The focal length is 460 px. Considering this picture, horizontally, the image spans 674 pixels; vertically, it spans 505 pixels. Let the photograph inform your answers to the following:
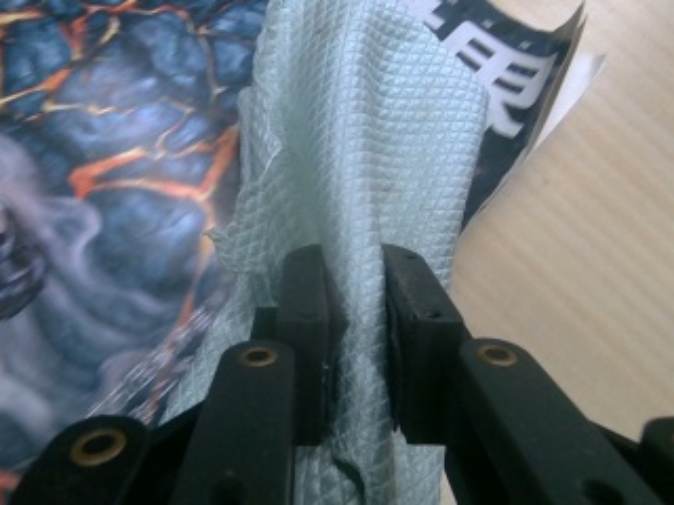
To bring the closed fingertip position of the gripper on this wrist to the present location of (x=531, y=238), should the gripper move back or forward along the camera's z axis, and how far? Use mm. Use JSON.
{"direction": "forward", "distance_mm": 37}

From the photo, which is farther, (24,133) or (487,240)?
(487,240)

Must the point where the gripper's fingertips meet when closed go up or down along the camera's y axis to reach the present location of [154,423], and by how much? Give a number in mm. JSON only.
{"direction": "down", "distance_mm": 32}

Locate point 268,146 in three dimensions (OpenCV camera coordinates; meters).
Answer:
(-0.016, -0.024, 0.103)

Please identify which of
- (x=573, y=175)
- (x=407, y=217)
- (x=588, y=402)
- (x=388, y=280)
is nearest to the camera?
(x=388, y=280)

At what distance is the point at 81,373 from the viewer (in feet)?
0.32

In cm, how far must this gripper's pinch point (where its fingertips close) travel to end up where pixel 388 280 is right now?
2.7

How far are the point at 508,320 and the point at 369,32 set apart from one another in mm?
89

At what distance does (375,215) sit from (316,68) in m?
0.04

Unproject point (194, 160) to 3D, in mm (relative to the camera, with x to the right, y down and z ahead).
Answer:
(-38, -25, 121)

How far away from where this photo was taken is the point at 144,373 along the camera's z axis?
101 millimetres

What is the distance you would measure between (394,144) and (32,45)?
10.3 centimetres

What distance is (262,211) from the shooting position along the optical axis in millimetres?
99

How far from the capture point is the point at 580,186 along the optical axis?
0.535 ft

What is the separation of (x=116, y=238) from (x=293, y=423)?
0.08m

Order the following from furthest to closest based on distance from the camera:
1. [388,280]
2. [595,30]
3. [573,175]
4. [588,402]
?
[595,30], [573,175], [588,402], [388,280]

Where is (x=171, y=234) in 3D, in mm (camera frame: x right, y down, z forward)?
(-42, -5, 113)

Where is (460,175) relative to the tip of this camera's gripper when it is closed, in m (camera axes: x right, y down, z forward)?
(0.029, -0.026, 0.004)

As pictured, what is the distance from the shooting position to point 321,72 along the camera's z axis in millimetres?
98

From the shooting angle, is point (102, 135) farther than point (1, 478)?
Yes

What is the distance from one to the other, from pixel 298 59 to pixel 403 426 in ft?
0.26

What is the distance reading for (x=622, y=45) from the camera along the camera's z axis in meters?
0.20

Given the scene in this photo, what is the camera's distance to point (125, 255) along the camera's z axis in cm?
10.8

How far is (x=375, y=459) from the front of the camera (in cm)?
7.9

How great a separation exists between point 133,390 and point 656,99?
0.21 metres

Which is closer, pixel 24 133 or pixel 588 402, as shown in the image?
pixel 24 133

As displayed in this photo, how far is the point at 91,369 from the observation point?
9.9 cm
